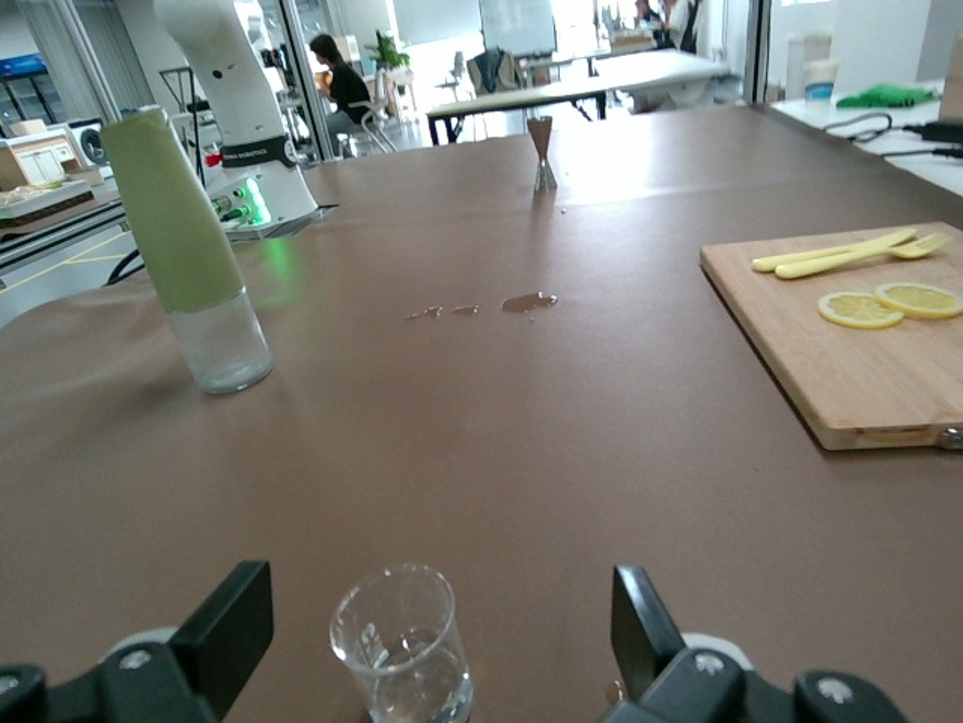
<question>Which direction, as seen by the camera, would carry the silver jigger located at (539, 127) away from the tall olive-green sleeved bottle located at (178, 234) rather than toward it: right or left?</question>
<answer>right</answer>
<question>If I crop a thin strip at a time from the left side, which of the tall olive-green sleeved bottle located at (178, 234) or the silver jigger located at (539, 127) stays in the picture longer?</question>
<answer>the silver jigger</answer>
